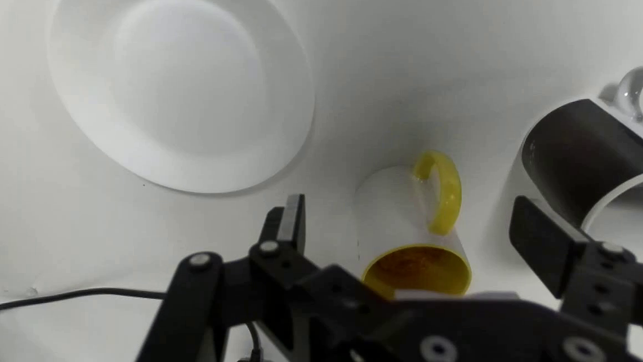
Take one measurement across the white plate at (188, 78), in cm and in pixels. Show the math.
True size ≈ 19.1 cm
Opposite edges: (51, 77), (312, 77)
Size in the image = 312 − 51 = 261 px
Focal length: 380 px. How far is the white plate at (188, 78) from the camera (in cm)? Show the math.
Depth = focal length × true size / size in the image = 380 × 19.1 / 261 = 27.8 cm
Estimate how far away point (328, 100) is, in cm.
30.9
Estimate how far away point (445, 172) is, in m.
0.27
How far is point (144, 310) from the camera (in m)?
0.46
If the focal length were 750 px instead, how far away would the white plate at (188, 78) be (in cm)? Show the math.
Depth = focal length × true size / size in the image = 750 × 19.1 / 261 = 54.9 cm
